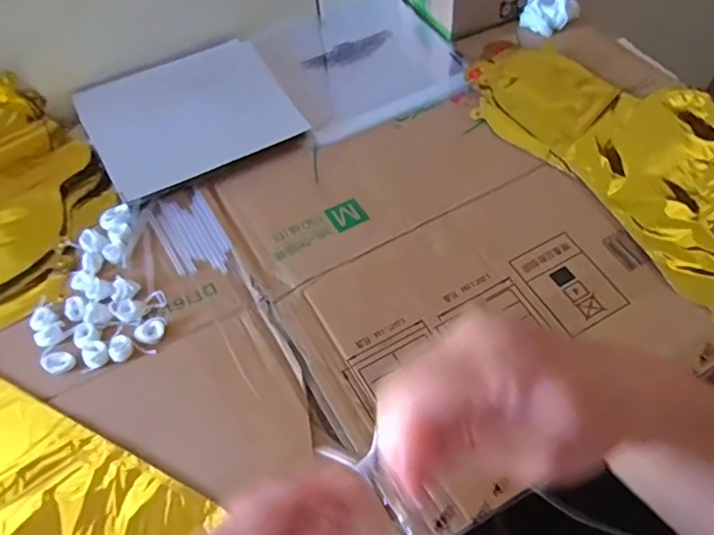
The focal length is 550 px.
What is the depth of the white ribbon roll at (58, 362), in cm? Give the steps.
Edge pixels: (40, 362), (76, 362)
True span ≈ 3.0 cm
Span in pixels = 76 - 40 = 36 px
Depth = focal length · true span / span in pixels = 550 · 3.0 / 36 = 45.8 cm
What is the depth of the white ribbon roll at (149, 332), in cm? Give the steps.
Edge pixels: (133, 331), (165, 331)
True span ≈ 2.7 cm
Span in pixels = 165 - 133 = 32 px
Depth = focal length · true span / span in pixels = 550 · 2.7 / 32 = 46.4 cm
